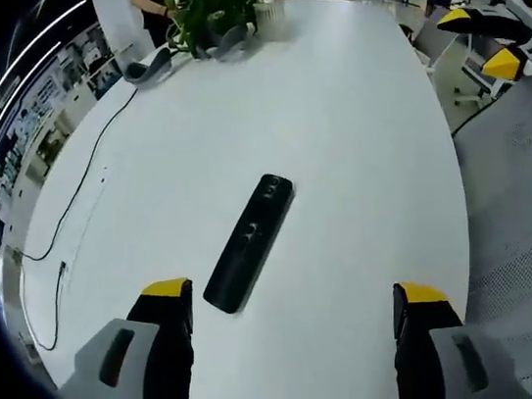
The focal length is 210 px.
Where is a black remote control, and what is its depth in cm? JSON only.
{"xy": [249, 242], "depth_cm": 19.2}
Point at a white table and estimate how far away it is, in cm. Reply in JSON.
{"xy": [363, 124], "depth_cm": 28.0}
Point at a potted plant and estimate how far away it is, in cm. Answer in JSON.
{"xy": [217, 12], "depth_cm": 38.8}
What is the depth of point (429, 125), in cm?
27.5
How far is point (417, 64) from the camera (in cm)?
39.2
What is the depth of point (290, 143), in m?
0.269
